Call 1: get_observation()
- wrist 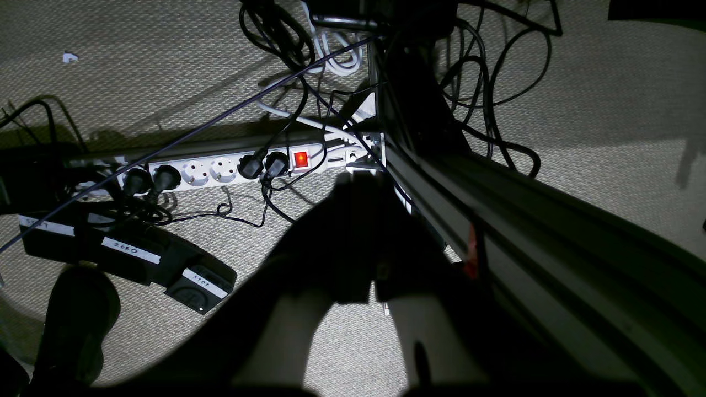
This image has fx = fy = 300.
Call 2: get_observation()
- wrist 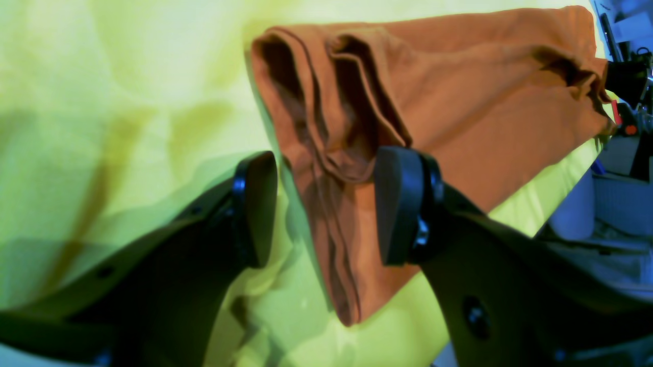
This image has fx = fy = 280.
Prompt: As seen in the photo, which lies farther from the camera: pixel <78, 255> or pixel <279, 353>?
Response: Pixel <279, 353>

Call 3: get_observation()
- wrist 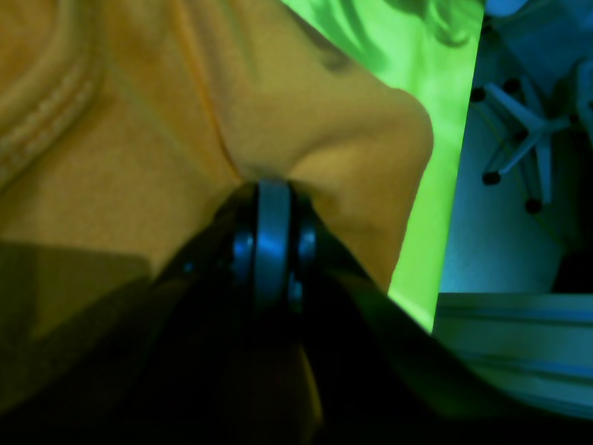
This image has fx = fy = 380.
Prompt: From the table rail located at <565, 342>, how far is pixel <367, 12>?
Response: 19.9 centimetres

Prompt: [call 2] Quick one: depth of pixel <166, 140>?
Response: 11.1 centimetres

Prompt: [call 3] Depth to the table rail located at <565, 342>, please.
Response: 21.2 centimetres

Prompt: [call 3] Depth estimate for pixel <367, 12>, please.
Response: 17.8 centimetres

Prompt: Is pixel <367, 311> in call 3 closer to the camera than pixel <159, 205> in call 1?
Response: Yes

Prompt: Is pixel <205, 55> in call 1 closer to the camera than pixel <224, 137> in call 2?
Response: No

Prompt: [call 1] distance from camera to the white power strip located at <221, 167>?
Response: 46.1 centimetres

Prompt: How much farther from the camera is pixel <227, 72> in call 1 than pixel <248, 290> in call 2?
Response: 34.6 centimetres

